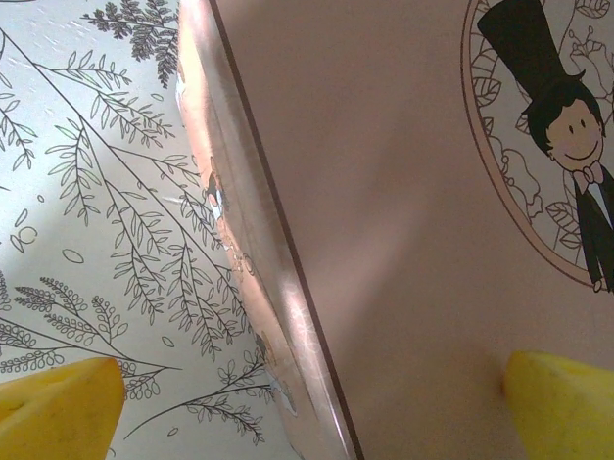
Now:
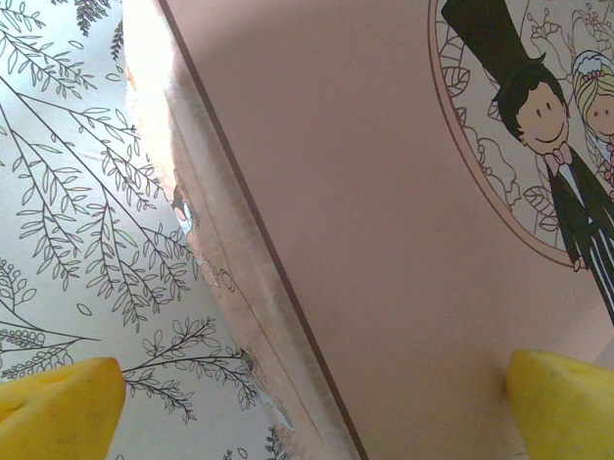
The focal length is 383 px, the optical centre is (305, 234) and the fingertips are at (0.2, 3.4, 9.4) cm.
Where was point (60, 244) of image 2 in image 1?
[146, 282]
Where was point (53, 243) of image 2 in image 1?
[141, 281]
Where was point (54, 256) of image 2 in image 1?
[142, 294]
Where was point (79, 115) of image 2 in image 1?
[161, 162]
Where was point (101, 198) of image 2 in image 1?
[180, 239]
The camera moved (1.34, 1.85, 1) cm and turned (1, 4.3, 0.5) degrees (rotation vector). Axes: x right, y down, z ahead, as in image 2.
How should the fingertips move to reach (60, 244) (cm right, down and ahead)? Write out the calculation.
In image 1: (146, 282)
Lens distortion: small
Without the rotation = (146, 282) rotated by (-1, -4.3, -0.5) degrees = (111, 292)
Disparity in x = 111 − 60 = 51 px
Pixels from centre = 111 − 305 = -194 px
Depth = (focal length × move right − pixels from centre × move ahead) / disparity = (383 × 1.34 − (-194) × 1) / 51 = (513.22 − (-194)) / 51 = 707.22 / 51 = 13.9 cm
Right of the camera = (x − centre x) × depth / focal length = (60 − 305) × 13.9 / 383 = -8.9 cm
Down from the camera = (y − centre y) × depth / focal length = (244 − 234) × 13.9 / 383 = 0.4 cm
From the fingertips = (right, down, depth) − fingertips = (-8.9, 0.4, 13.9) − (0.2, 3.4, 9.4) = (-9.1, -3.0, 4.5) cm
If I closed now, would that point be between the fingertips? no
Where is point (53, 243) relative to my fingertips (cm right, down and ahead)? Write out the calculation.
In image 1: (141, 281)
Lens distortion: small
Without the rotation = (141, 281) rotated by (-1, -4.3, -0.5) degrees = (106, 291)
Disparity in x = 106 − 53 = 53 px
Pixels from centre = 106 − 305 = -199 px
Depth = (focal length × move right − pixels from centre × move ahead) / disparity = (383 × 1.34 − (-199) × 1) / 53 = (513.22 − (-199)) / 53 = 712.22 / 53 = 13.4 cm
Right of the camera ≈ -9.0 cm
Down from the camera ≈ 0.3 cm
From the fingertips = (right, down, depth) − fingertips = (-9.0, 0.3, 13.4) − (0.2, 3.4, 9.4) = (-9.2, -3.1, 4.0) cm
If I closed now, would that point be between the fingertips? no
